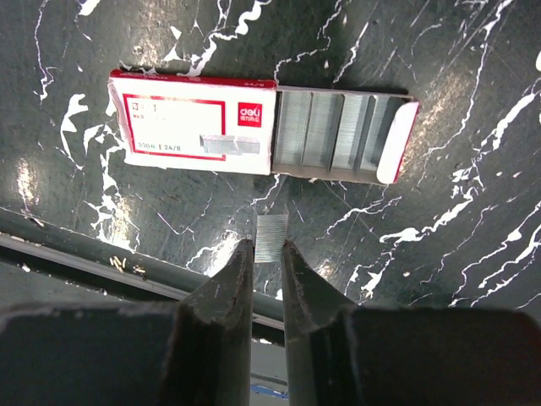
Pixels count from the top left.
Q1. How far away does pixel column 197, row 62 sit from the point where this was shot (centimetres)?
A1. 13.7 centimetres.

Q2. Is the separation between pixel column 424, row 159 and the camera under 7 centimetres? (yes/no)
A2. No.

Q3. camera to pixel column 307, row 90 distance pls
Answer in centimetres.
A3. 13.5 centimetres.

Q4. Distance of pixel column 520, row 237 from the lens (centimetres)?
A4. 17.8 centimetres.

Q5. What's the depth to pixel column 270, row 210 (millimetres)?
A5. 176 millimetres.

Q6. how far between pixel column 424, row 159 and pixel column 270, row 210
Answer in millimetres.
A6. 80 millimetres.

